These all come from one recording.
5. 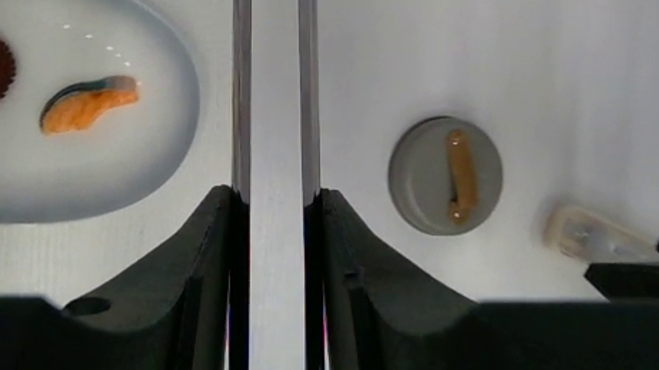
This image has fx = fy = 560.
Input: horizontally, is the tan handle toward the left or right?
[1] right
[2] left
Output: 1
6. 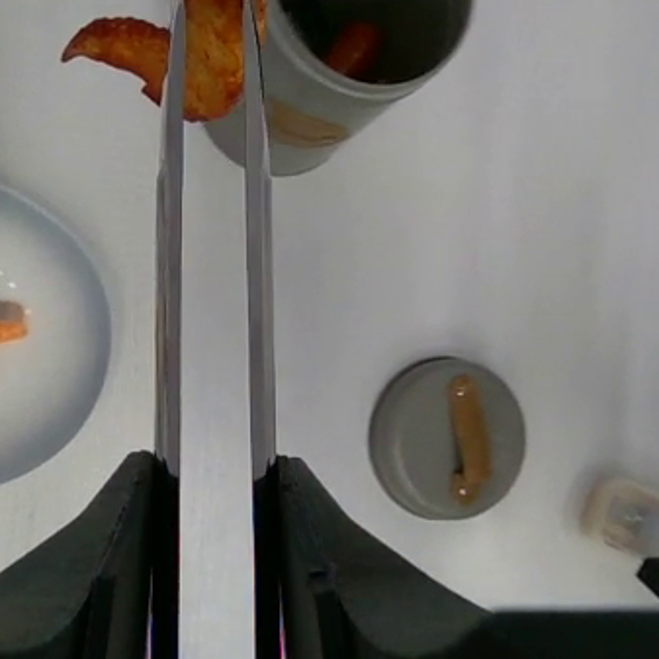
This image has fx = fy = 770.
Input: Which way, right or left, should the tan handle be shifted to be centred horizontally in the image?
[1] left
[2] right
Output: 1
